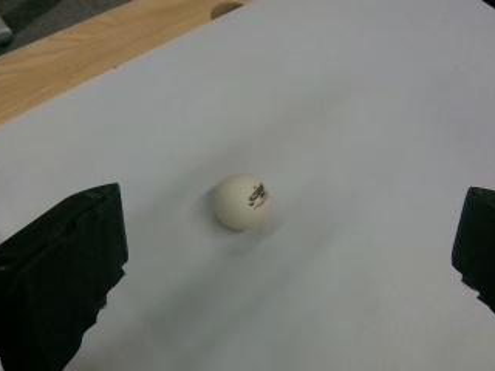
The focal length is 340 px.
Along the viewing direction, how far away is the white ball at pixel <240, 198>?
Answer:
22 centimeters
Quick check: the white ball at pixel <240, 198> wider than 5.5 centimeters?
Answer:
no
